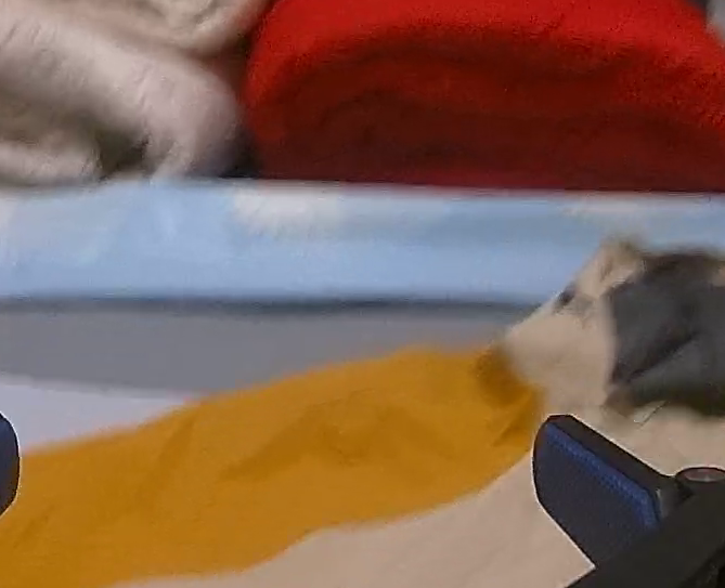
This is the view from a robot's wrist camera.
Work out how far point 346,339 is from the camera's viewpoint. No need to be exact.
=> About 0.61 metres from the camera.
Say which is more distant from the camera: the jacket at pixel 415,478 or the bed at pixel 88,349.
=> The bed lies farther out.
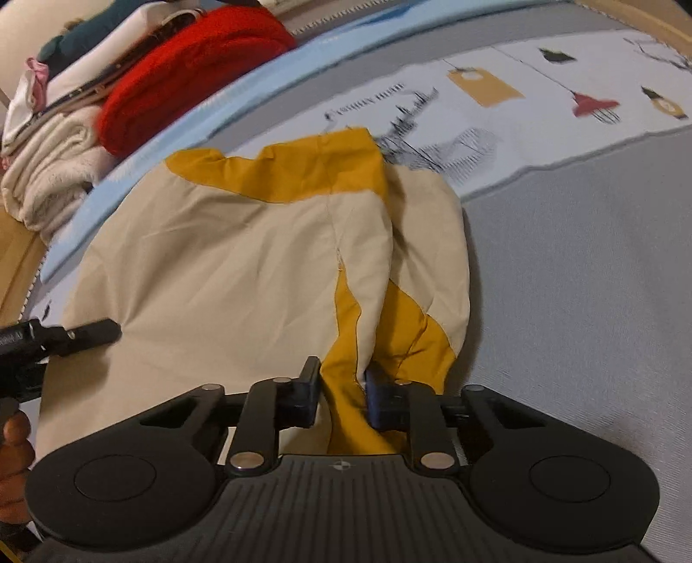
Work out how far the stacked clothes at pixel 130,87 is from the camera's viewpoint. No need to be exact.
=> About 0.55 metres from the camera.
